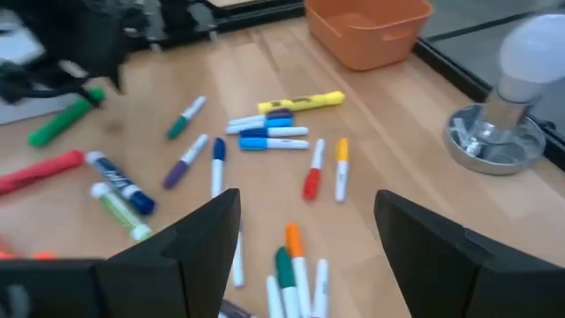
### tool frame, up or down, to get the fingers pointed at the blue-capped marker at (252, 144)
Go down.

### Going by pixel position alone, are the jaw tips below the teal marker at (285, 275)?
No.

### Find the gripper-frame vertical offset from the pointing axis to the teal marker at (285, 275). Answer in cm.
The up/down offset of the teal marker at (285, 275) from the tool axis, in the tool frame, is 13.2 centimetres down.

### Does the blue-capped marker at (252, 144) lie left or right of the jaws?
Left, that's it.

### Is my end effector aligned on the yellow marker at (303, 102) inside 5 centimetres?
yes

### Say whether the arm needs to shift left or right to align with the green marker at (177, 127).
It's left for the green marker at (177, 127).

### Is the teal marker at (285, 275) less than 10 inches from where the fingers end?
yes

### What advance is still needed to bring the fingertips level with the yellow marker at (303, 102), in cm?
Approx. 30.6 centimetres.

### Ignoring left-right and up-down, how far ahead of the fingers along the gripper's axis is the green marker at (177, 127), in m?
0.280 metres forward.

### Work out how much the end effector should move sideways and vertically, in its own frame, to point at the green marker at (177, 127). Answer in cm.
The gripper should go 14.8 centimetres left and 4.0 centimetres down.

